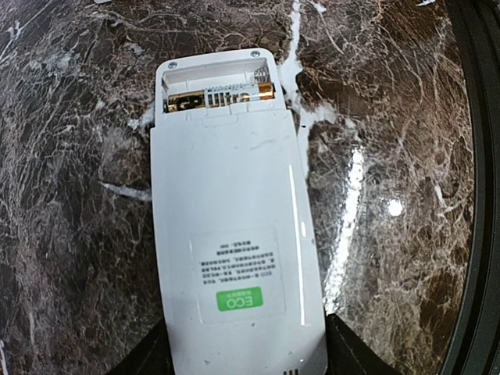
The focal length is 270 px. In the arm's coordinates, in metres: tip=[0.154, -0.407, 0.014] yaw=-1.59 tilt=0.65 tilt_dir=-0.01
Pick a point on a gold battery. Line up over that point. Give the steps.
Gold battery: at (219, 100)
Where the gripper would land: (249, 330)
Gap right in the picture: about -0.010 m
Gap up in the picture: about 0.088 m
Picture right, in the arm's axes = (cos(yaw), sin(yaw)) = (cos(-1.59), sin(-1.59)) = (-0.019, -1.000)
Picture up, in the arm's axes = (-sin(yaw), cos(yaw)) = (1.000, -0.019)
Move = gap right * picture right + gap up * picture up = -0.010 * (-0.019, -1.000) + 0.088 * (1.000, -0.019) = (0.088, 0.008) m
Goal = tip + move = (0.154, -0.407) + (0.088, 0.008) = (0.242, -0.399) m
Distance to move = sqrt(0.088^2 + 0.008^2) = 0.088 m
Already lined up (within 0.02 m)? 0.088 >= 0.02, so no
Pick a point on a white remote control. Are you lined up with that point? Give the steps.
White remote control: at (234, 250)
Where the gripper would land: (249, 330)
Gap right in the picture: about -0.005 m
Gap up in the picture: about 0.032 m
Picture right, in the arm's axes = (cos(yaw), sin(yaw)) = (cos(-1.59), sin(-1.59)) = (-0.019, -1.000)
Picture up, in the arm's axes = (-sin(yaw), cos(yaw)) = (1.000, -0.019)
Move = gap right * picture right + gap up * picture up = -0.005 * (-0.019, -1.000) + 0.032 * (1.000, -0.019) = (0.032, 0.004) m
Goal = tip + move = (0.154, -0.407) + (0.032, 0.004) = (0.186, -0.403) m
Distance to move = sqrt(0.032^2 + 0.004^2) = 0.032 m
Lined up (within 0.02 m)? 0.032 >= 0.02, so no
